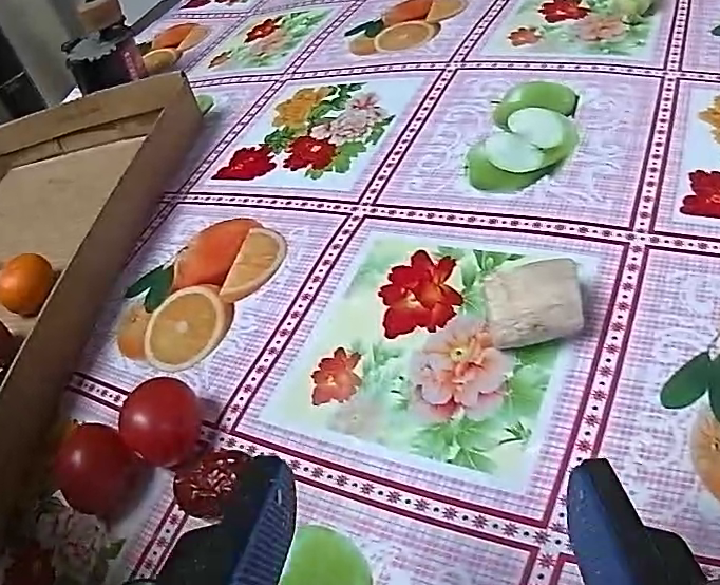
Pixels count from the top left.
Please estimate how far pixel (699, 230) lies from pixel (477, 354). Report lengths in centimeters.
That's roughly 9.9 centimeters.
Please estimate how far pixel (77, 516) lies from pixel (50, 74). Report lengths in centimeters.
That's roughly 203.8 centimeters.
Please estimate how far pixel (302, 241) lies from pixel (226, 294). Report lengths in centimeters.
That's roughly 4.2 centimeters.
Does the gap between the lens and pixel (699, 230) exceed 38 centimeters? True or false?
False.
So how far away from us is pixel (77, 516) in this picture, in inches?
It's roughly 8.9 inches from the lens.
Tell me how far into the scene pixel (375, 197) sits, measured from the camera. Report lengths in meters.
About 0.297 meters.
